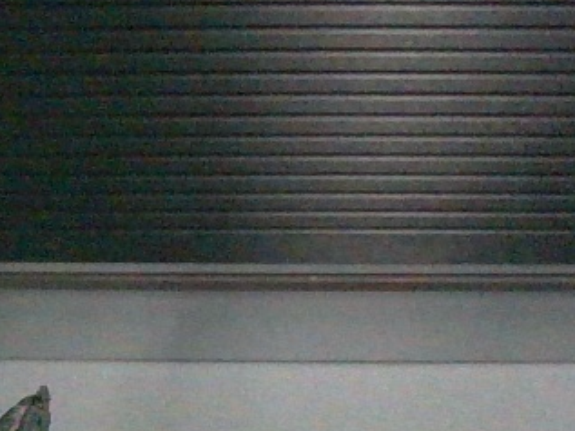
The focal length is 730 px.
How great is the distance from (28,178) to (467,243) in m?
0.480

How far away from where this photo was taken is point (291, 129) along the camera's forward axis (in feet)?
2.482

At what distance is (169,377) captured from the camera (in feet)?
3.141

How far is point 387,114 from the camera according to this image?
74.8cm

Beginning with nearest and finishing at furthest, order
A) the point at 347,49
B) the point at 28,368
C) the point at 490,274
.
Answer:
the point at 347,49 < the point at 490,274 < the point at 28,368

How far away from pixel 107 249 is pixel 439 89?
39.6 centimetres

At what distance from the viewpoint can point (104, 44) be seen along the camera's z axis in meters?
0.720

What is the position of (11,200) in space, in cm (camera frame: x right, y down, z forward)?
(-30.1, -1.6, 79.9)

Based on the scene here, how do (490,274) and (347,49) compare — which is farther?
(490,274)

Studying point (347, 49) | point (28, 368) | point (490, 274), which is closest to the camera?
point (347, 49)

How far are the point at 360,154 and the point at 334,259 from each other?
5.00 inches

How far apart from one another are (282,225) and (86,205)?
0.702 ft

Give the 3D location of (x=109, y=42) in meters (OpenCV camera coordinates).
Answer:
(-0.172, -0.168, 0.720)

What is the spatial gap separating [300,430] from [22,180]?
43.0cm

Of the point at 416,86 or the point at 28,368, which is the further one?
the point at 28,368

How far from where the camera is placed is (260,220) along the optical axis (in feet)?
2.643

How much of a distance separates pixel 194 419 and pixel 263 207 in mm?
289

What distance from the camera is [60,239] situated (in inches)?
32.29

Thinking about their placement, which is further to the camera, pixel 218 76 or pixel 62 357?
pixel 62 357

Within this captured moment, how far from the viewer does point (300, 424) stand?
880 mm

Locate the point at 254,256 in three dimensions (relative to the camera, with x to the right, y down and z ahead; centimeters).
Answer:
(-3.6, 4.7, 82.2)

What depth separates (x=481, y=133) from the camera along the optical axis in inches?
29.68

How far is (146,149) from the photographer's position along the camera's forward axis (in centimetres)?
76.5
